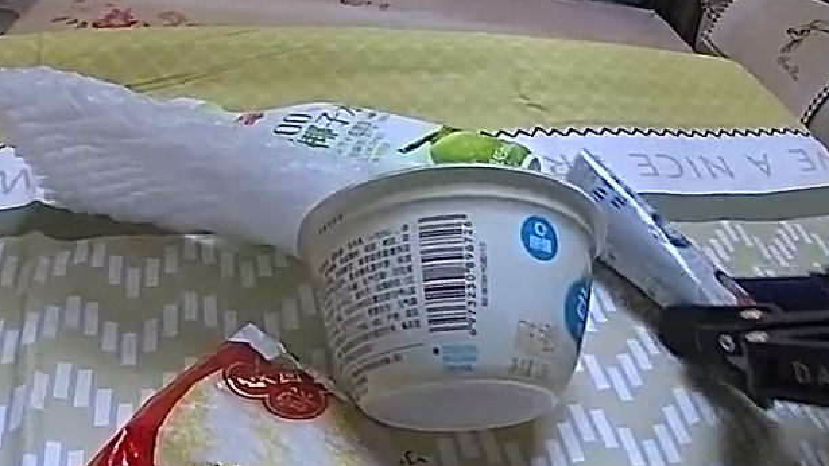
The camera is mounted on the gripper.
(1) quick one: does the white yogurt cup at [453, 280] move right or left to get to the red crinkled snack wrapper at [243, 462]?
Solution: Left.
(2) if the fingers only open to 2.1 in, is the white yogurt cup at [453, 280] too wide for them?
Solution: Yes.
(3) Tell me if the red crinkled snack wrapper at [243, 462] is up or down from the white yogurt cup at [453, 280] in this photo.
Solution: Down.
